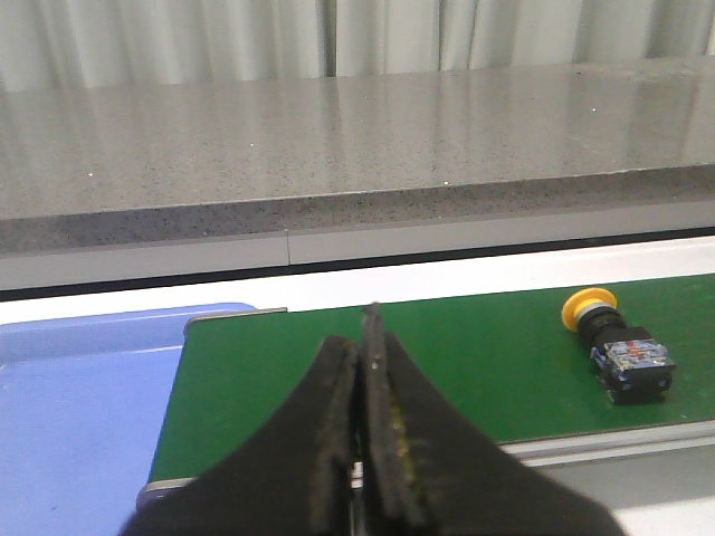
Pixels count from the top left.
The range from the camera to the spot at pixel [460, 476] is 6 centimeters.
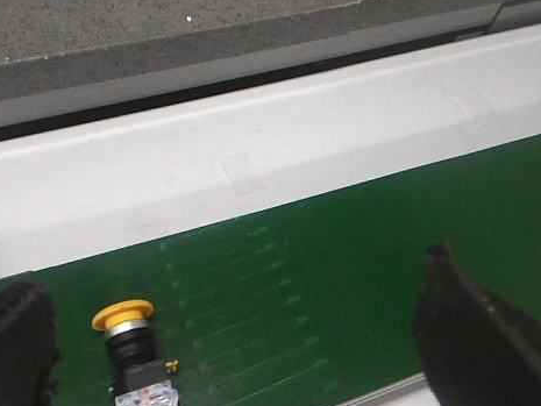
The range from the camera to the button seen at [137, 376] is 34 centimeters.
